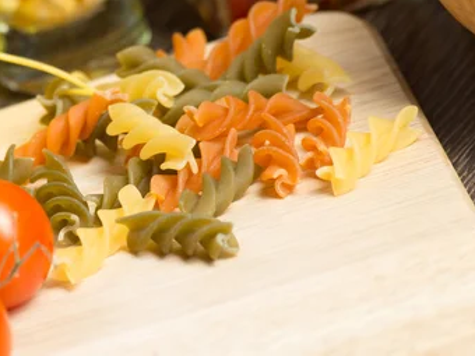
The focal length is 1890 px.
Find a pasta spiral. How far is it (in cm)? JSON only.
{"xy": [240, 115], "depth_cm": 48.1}
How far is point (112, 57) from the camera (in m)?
0.557
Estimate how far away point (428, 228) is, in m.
0.437
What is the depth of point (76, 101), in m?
0.510
